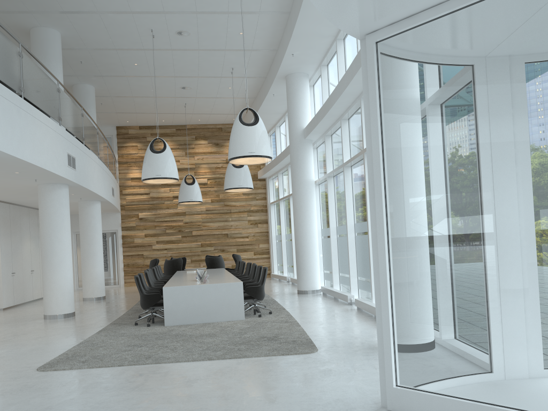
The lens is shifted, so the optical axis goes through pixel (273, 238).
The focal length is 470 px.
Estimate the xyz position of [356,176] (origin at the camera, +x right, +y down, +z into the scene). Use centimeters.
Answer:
(183, -137, 1057)

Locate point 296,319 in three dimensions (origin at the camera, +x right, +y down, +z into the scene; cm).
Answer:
(41, 152, 885)

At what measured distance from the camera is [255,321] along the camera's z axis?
8.79 meters

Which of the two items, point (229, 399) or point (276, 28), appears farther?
point (276, 28)

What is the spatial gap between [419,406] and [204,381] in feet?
7.70

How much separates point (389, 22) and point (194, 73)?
11501 mm

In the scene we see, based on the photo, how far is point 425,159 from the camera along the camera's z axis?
12.0 feet

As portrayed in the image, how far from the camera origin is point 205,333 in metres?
7.89

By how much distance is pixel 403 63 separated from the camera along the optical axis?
3762 mm

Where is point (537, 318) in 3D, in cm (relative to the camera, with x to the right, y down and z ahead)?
(174, 53, 312)

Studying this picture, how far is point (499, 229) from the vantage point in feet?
10.8

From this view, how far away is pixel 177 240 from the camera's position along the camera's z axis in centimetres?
2002

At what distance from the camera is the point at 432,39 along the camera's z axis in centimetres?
358

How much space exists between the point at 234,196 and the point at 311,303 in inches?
402

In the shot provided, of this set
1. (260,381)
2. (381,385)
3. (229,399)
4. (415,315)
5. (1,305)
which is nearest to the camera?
(415,315)

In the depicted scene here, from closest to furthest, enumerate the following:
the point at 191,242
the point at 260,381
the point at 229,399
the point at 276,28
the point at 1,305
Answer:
the point at 229,399 → the point at 260,381 → the point at 276,28 → the point at 1,305 → the point at 191,242

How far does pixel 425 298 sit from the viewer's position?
12.1 feet

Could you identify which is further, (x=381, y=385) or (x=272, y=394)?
(x=272, y=394)

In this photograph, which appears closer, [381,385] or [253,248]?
[381,385]

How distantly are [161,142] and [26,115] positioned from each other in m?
11.8

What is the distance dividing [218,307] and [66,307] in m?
4.17

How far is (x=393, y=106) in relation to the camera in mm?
3834

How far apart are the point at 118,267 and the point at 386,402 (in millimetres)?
17497
